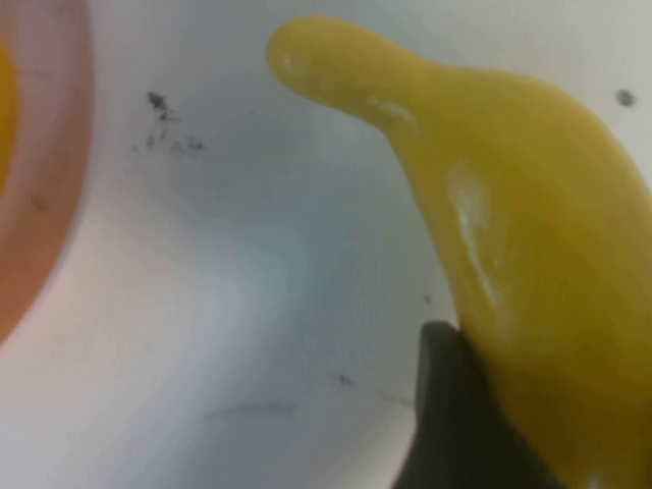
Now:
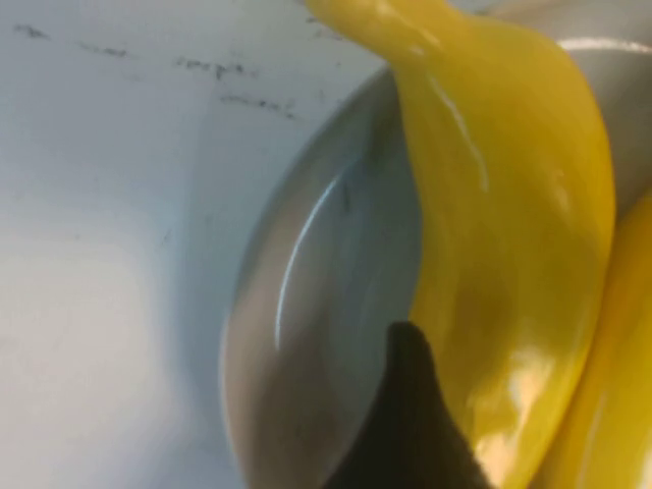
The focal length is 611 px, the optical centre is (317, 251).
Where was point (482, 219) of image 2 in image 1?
out of view
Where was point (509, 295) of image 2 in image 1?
out of view
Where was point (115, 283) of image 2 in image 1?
out of view
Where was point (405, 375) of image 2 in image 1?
on the gripper
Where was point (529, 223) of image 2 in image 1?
out of view
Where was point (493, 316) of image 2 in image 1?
out of view
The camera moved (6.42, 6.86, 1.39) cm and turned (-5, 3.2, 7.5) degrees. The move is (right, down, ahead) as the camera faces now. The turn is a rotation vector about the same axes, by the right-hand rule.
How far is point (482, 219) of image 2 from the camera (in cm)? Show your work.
Same point in image 1: out of view, so can't triangulate
Depth by eye: about 13.1 cm
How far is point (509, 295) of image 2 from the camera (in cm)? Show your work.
Same point in image 1: out of view, so can't triangulate
Depth by eye: about 13.3 cm
